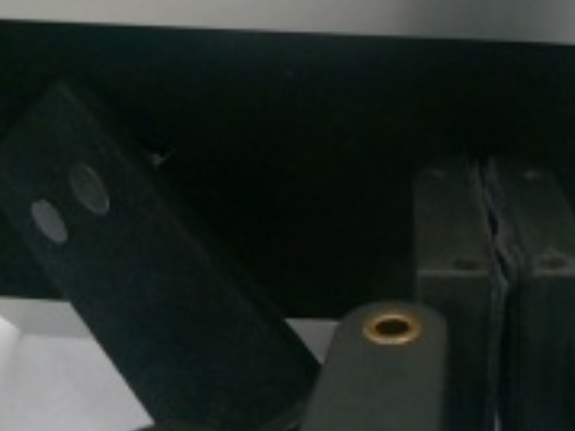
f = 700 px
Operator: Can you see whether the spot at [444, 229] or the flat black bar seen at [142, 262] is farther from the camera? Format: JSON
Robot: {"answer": "flat black bar seen at [142, 262]"}
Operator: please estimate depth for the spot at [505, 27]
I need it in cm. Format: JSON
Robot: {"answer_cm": 7.6}
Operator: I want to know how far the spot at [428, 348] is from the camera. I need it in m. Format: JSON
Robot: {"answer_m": 0.065}
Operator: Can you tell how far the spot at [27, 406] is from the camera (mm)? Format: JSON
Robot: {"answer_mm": 200}
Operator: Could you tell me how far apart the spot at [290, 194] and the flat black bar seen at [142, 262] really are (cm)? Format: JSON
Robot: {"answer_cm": 2.8}
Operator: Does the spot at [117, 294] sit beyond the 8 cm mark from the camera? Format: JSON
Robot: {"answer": true}
